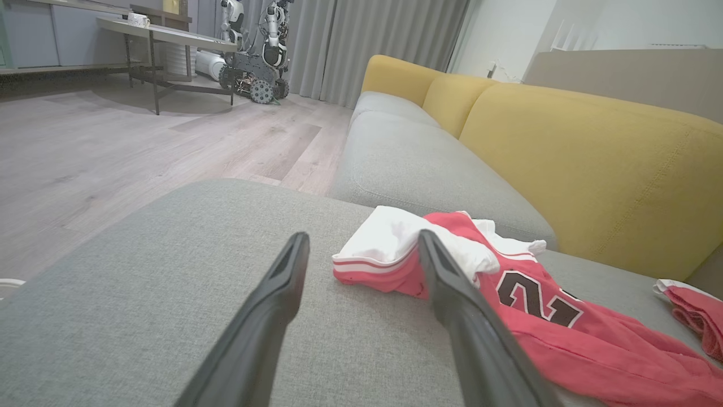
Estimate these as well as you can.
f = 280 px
Input: What distance separates the table near 163,37 from the garment near 564,333?
[A] 1.198 m
[B] 2.072 m
Output: [B] 2.072 m
Input: Which object, the surface at 316,113 or the garment near 564,333, has more distance to the camera?
[A] the surface at 316,113
[B] the garment near 564,333
Output: [A] the surface at 316,113
Input: Need the farther of the table near 163,37 and the surface at 647,173 from the camera.
[A] the table near 163,37
[B] the surface at 647,173
Output: [A] the table near 163,37
Input: Tell me how far into the scene the surface at 366,306 sits, measured from the camera.
[A] 0.257 m
[B] 0.138 m
[C] 0.074 m
Output: [A] 0.257 m
